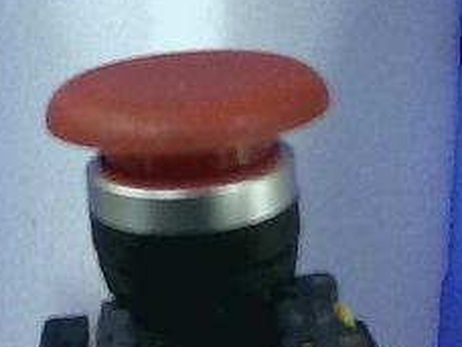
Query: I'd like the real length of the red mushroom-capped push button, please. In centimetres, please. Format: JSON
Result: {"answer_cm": 4.5}
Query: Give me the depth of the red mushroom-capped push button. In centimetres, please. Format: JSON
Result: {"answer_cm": 14.0}
